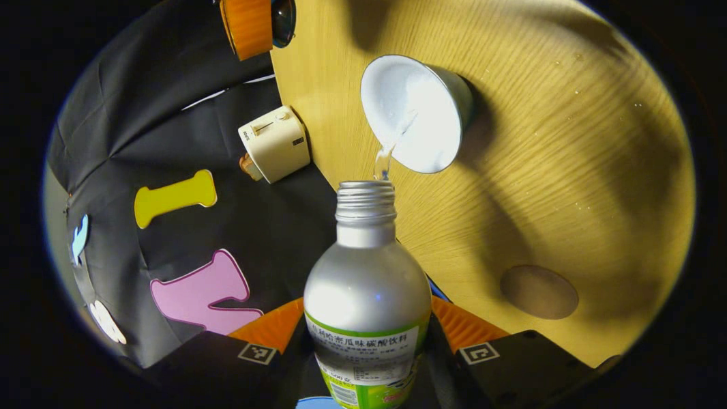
Please compute the straight-line distance between the surface at (356, 55) and the surface at (462, 47).
[a] 71mm [b] 135mm
Answer: b
How far would I have to move to get from the surface at (299, 283) to the surface at (209, 214) in a straight line?
[a] 334mm [b] 524mm [c] 824mm [d] 212mm
Answer: a
Which has more distance from the camera: the surface at (209, 214) or the surface at (356, 55)?
[a] the surface at (356, 55) [b] the surface at (209, 214)
Answer: b
please estimate depth for the surface at (299, 283)
[a] 232mm [b] 468mm [c] 1902mm [d] 944mm
Answer: b
